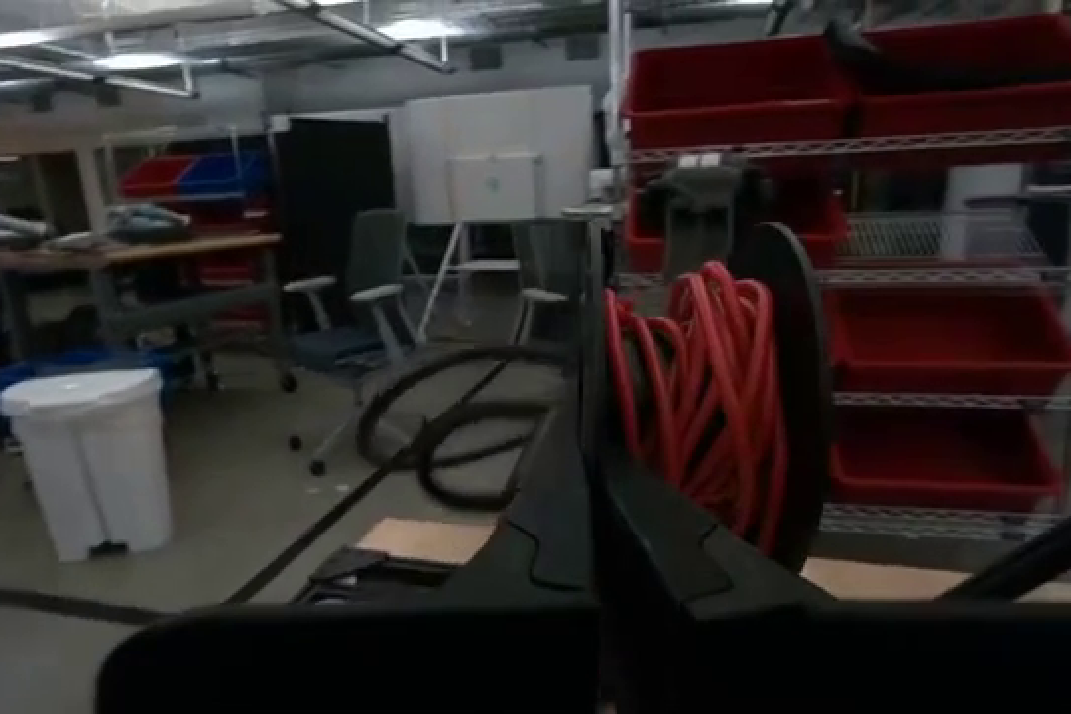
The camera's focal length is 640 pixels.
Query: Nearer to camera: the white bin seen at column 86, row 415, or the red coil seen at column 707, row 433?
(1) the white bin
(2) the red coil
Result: 2
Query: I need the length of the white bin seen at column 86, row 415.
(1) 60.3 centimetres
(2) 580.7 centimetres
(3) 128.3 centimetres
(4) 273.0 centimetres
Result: 1
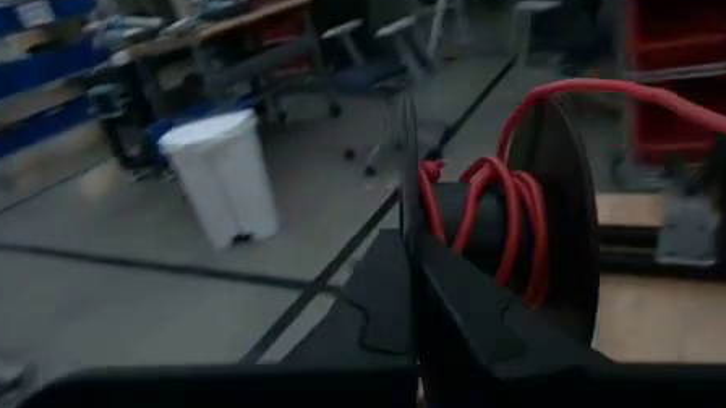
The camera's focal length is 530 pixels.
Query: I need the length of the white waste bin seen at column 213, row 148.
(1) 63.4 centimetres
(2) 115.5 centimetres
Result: 1
